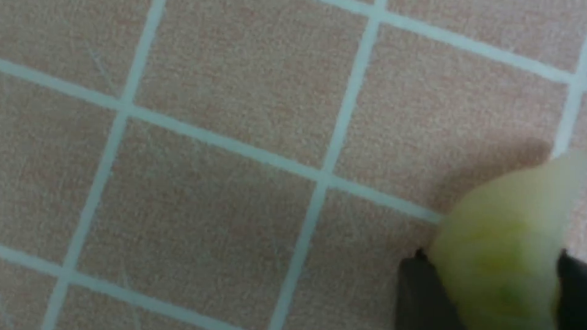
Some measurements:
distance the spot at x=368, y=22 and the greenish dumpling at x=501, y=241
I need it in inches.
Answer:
2.3
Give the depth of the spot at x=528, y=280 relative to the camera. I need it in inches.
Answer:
4.8
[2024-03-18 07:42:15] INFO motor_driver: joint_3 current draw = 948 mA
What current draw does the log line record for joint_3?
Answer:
The log line records a current draw of 948 mA for joint_3.
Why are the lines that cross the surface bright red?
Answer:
The lines are not bright red; they are a pale whitish-green.
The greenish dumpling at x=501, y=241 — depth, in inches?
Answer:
4.9
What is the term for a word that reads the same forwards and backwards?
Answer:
A palindrome
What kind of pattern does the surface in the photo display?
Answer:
A grid of pale lines on pinkish-beige
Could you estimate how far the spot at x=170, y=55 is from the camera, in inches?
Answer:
5.2
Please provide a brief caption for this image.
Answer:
Pale greenish object near dark gripper fingers
